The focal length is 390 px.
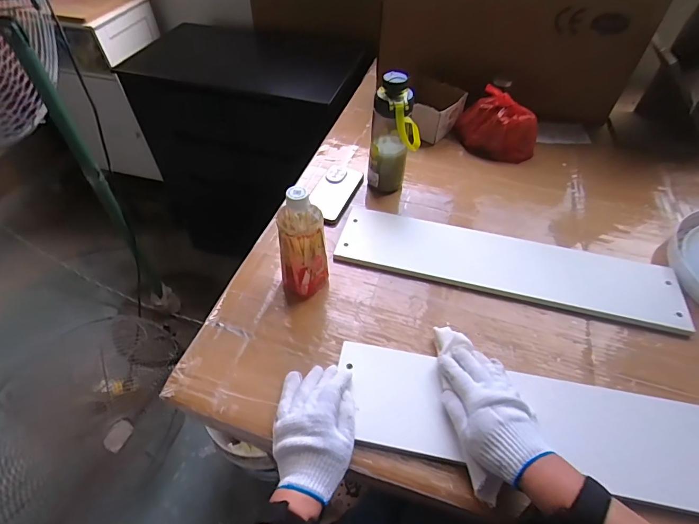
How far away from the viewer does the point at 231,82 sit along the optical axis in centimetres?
132.5

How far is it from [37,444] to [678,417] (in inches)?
55.45

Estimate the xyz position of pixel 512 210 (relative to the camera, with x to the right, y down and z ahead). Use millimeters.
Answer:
(325, -102, 774)

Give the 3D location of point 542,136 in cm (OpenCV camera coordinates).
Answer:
(53.4, -34.7, 107.4)

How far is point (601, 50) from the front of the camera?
0.947 metres

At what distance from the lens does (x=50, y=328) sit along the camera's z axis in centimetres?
152.5

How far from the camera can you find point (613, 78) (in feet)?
3.144

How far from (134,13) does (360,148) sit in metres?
1.163

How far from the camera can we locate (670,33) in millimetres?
911

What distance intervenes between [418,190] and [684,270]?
18.98 inches

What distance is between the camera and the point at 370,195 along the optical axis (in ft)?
2.703

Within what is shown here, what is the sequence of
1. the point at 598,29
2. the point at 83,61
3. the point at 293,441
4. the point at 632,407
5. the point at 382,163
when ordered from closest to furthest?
the point at 293,441, the point at 632,407, the point at 382,163, the point at 598,29, the point at 83,61

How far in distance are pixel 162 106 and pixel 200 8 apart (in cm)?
52.9

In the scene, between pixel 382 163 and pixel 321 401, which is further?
pixel 382 163

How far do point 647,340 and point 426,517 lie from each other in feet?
1.381

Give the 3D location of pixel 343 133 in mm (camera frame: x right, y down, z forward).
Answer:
(-16, -330, 993)

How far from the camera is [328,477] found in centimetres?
42.2

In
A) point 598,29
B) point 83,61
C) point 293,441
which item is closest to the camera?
point 293,441

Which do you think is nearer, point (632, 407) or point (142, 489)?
point (632, 407)

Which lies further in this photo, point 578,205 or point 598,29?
point 598,29

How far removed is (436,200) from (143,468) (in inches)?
44.31

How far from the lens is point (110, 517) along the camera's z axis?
110.3cm

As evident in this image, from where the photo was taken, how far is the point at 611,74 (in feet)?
3.135
